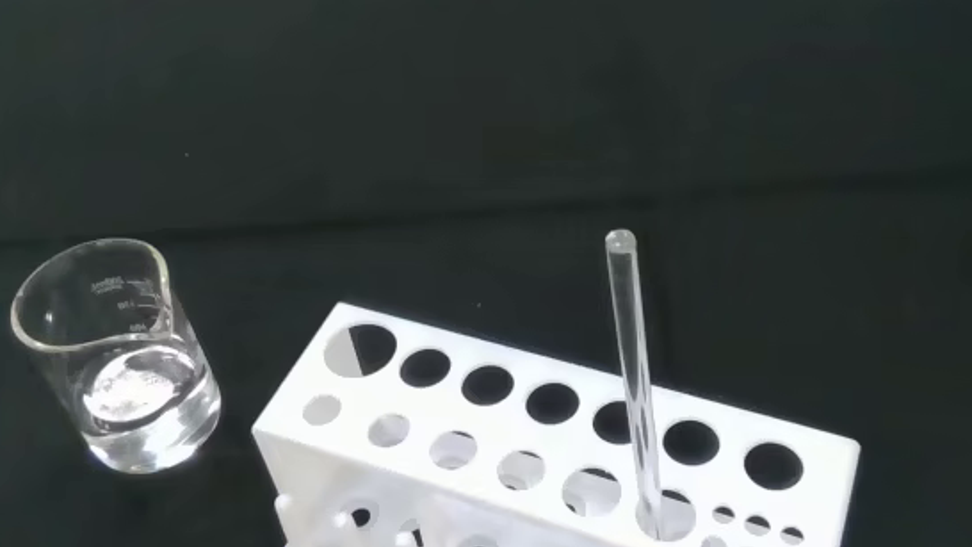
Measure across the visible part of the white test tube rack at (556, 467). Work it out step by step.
Real span ≈ 23.5 cm
Opposite edges: (264, 459), (857, 459)
Apparent span = 857 − 264 = 593 px
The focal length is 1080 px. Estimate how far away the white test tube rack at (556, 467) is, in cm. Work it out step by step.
Distance = focal length × real span / apparent span = 1080 × 23.5 / 593 = 42.8 cm
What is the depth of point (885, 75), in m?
0.717
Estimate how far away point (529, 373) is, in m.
0.445
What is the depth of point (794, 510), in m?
0.392
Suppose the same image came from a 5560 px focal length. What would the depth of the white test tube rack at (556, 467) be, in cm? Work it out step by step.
Distance = focal length × real span / apparent span = 5560 × 23.5 / 593 = 220.3 cm
